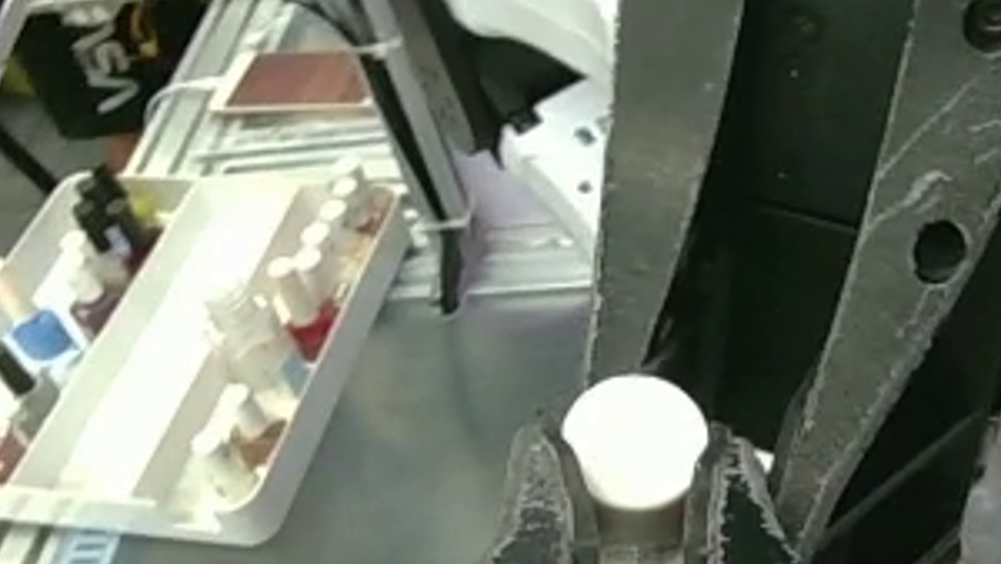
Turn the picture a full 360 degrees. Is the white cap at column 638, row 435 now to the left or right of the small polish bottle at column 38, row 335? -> Right
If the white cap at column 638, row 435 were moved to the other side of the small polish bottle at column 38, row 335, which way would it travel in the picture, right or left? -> Left
